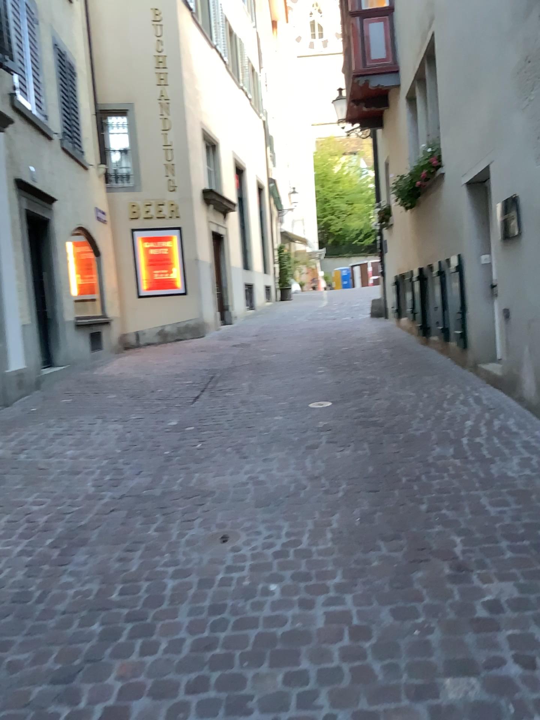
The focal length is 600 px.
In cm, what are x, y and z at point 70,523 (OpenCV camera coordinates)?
(-109, 94, 328)

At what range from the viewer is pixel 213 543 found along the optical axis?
2.90 metres

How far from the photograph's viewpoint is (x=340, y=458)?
13.0 feet

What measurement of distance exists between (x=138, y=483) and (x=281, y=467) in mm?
930

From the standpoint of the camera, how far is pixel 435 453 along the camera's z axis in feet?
12.7

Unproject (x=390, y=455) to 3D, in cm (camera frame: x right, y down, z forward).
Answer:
(80, 68, 391)

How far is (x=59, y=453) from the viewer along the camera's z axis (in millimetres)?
4484

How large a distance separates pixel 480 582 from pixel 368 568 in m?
0.45

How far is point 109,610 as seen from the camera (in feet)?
7.85

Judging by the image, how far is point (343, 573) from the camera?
2.48 meters

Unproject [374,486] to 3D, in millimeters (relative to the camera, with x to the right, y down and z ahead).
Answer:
(603, 770, 3416)

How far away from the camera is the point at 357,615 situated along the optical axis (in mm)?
2170

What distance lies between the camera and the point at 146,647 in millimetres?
2127

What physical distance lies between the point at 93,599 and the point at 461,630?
147cm

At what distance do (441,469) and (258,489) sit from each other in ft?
3.60

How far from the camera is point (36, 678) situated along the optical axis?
2039mm

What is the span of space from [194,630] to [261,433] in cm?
259
